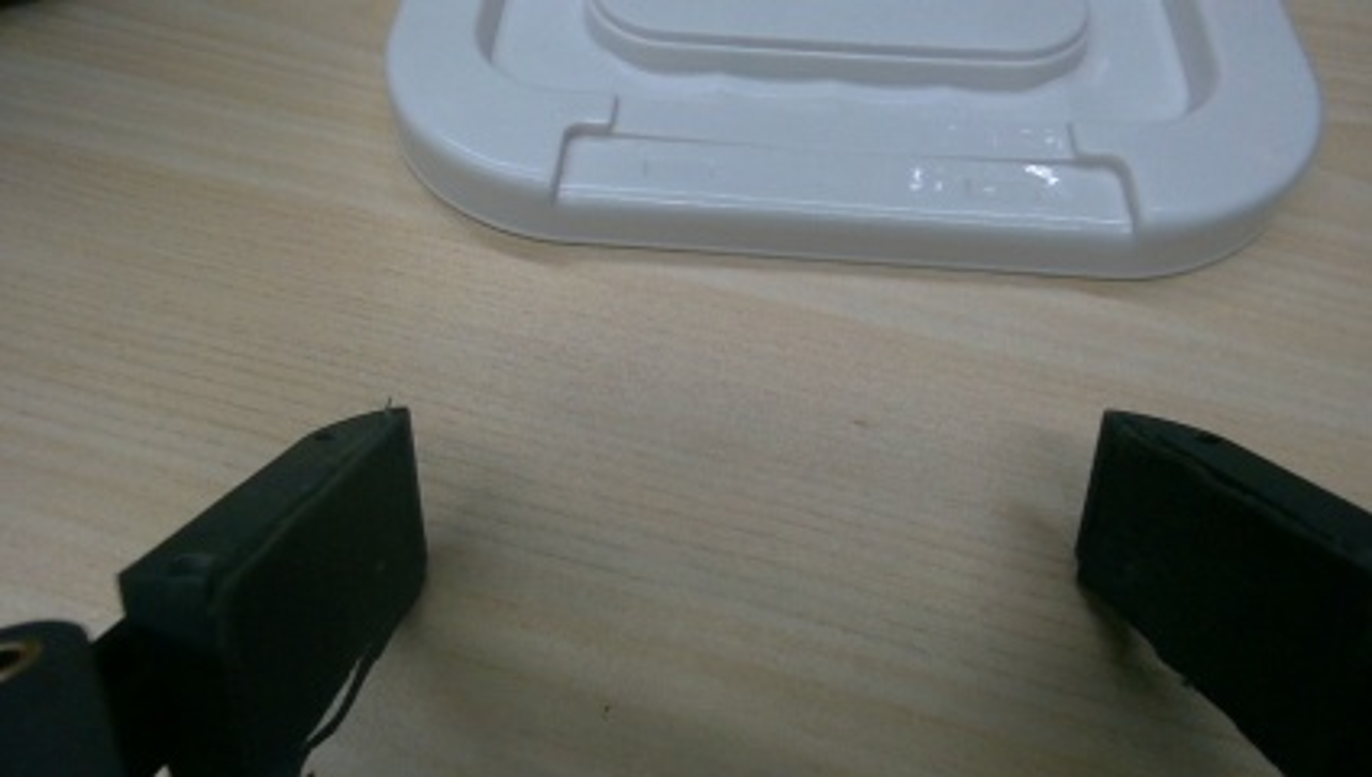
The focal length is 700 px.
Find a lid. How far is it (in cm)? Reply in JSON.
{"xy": [859, 131], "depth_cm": 12.5}
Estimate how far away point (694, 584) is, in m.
0.10
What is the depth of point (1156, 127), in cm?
11.9
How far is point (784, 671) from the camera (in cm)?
9.1
